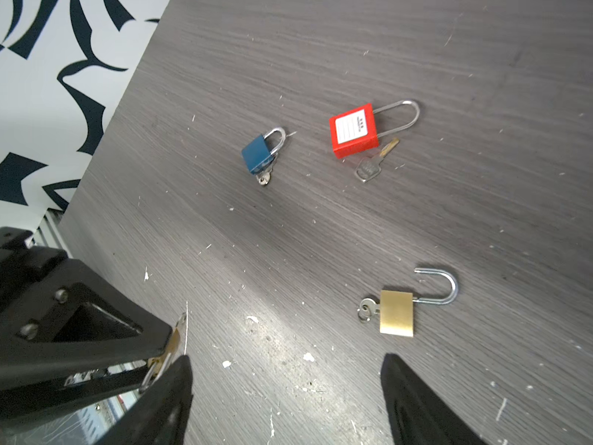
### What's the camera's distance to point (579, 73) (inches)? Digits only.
8.3

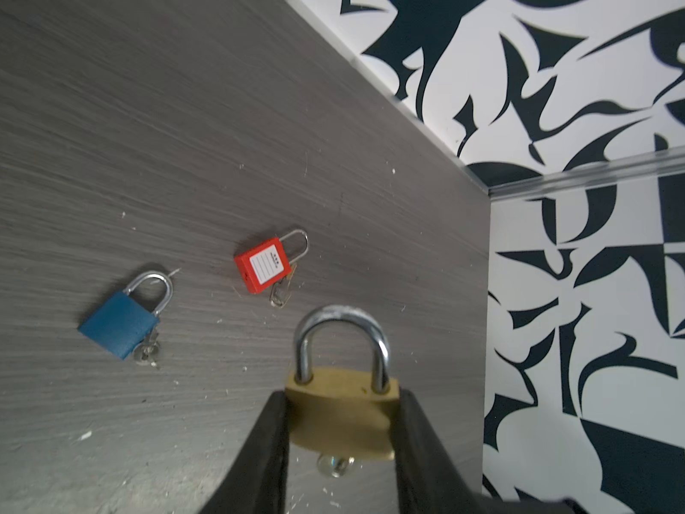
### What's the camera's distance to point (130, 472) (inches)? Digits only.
9.0

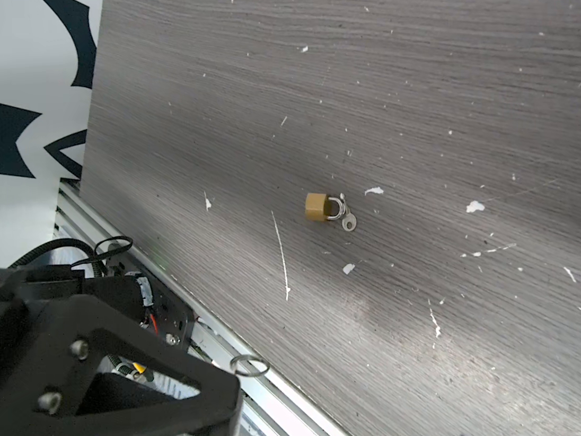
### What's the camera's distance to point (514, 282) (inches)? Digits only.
7.7

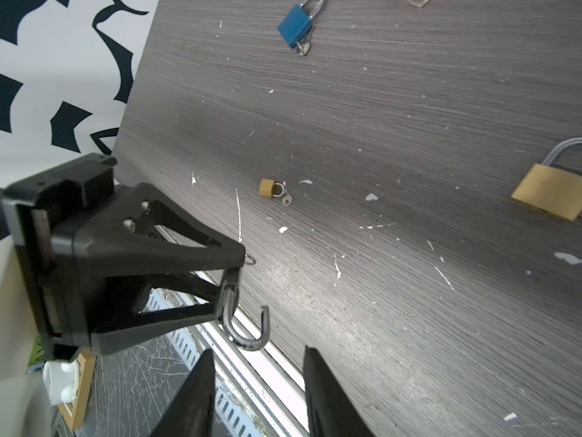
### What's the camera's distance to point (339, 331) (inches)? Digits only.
10.2

